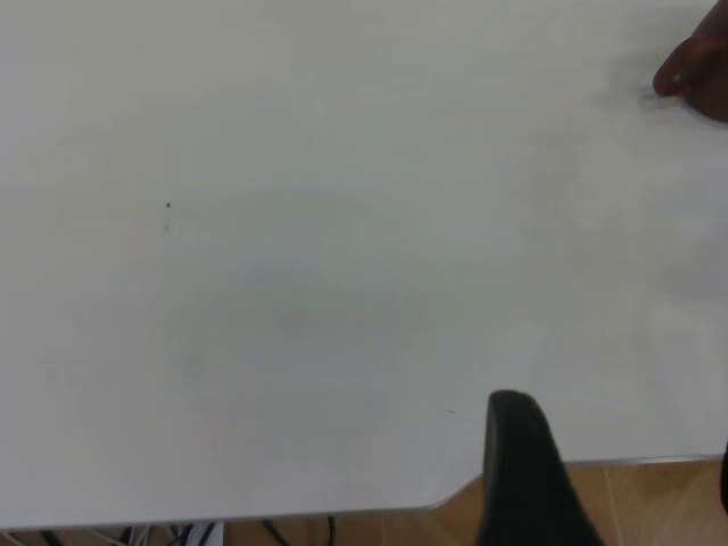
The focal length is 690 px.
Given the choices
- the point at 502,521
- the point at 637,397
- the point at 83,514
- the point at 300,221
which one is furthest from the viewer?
the point at 300,221

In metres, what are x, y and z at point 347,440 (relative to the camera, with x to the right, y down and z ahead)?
(-0.016, 0.107, 0.467)

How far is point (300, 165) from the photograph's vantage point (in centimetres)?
56.2

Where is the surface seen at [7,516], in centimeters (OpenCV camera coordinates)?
(-22.9, 14.9, 44.3)

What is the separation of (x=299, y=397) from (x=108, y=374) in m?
0.133

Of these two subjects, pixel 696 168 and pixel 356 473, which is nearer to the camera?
pixel 356 473

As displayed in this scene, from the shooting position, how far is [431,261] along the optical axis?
52.7 cm

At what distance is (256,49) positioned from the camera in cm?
61.4

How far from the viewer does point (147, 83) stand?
594mm

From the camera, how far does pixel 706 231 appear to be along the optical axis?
54.4cm

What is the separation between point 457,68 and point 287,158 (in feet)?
0.568

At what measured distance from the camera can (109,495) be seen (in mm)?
449

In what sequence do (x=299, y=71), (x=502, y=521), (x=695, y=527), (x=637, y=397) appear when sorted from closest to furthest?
(x=502, y=521), (x=637, y=397), (x=299, y=71), (x=695, y=527)

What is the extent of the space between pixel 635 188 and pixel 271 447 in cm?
34.6

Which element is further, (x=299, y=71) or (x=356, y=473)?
(x=299, y=71)

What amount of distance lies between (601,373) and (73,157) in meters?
0.436

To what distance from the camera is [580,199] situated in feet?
1.818

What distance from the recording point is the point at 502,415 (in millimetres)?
113

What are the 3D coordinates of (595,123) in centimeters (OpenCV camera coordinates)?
(18.7, -13.2, 58.7)

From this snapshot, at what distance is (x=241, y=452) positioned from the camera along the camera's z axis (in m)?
0.463

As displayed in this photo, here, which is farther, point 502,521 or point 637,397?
point 637,397

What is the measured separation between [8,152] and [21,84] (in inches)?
2.75

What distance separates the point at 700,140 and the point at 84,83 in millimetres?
515
